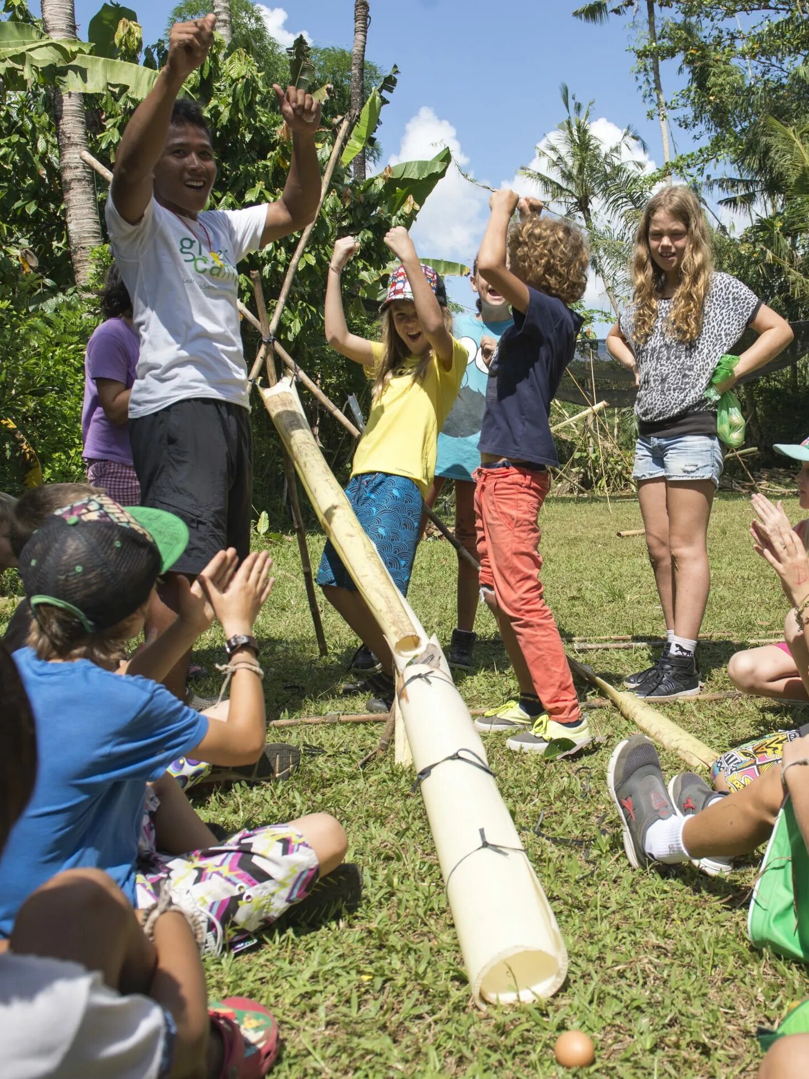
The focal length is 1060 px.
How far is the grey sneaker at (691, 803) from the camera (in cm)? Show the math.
Edge pixels: (687, 771), (724, 876)
True span across the view ≈ 33.3 cm
Span in the image = √((724 − 687)² + (876 − 771)²) = 111 px
Distance = focal length × true span ÷ span in the image = 1060 × 33.3 ÷ 111 = 318.0 cm
